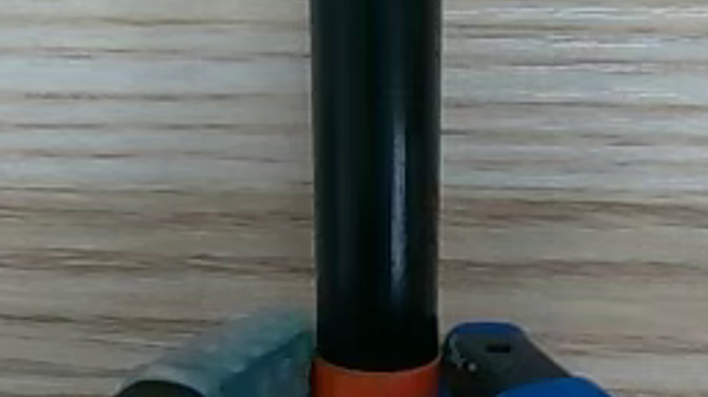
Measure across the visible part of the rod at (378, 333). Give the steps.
True size ≈ 1.2 cm
Edge pixels: (318, 333), (439, 333)
Apparent size = 439 − 318 = 121 px
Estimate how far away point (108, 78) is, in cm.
11.4
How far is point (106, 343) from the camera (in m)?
0.127
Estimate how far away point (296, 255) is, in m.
0.123
